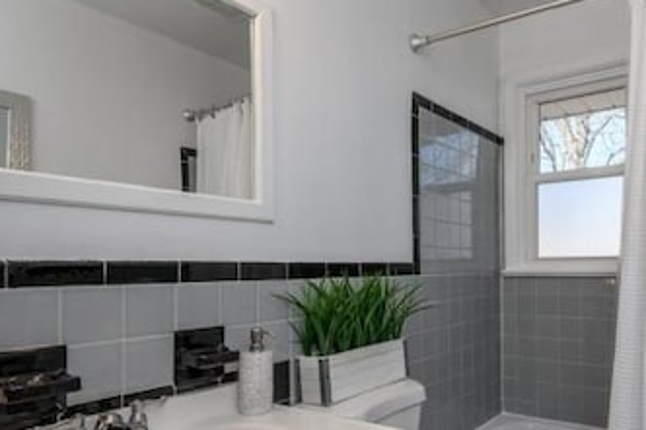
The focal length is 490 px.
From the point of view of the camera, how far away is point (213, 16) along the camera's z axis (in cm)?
136

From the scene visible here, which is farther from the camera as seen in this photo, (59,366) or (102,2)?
(102,2)

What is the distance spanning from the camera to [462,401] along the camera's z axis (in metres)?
1.99

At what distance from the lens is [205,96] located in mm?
1322

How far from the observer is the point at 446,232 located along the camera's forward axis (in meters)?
2.02

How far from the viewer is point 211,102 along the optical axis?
1323mm

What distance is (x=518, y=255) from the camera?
2379 mm

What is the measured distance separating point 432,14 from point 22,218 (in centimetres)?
168

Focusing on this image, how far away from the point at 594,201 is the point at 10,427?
230cm

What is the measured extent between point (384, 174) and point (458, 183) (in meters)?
0.54

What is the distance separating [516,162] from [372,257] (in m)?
1.23

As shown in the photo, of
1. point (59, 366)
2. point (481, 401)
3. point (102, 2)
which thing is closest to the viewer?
point (59, 366)

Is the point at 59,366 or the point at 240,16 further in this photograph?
the point at 240,16

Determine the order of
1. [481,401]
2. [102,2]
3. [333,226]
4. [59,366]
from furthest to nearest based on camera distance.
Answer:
1. [481,401]
2. [333,226]
3. [102,2]
4. [59,366]

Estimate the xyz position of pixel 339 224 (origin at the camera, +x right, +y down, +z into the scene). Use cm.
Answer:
(7, 4, 157)

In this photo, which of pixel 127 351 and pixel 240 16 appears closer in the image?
pixel 127 351

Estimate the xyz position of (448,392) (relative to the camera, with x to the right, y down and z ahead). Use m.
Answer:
(0.53, 0.74, 1.92)

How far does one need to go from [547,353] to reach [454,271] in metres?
0.69

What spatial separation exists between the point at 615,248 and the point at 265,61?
1.76 meters

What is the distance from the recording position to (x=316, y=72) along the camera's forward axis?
5.11 feet

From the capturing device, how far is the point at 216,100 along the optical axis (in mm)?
1334

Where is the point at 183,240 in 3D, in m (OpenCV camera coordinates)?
(-0.30, 0.07, 1.22)

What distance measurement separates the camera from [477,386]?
2115 mm
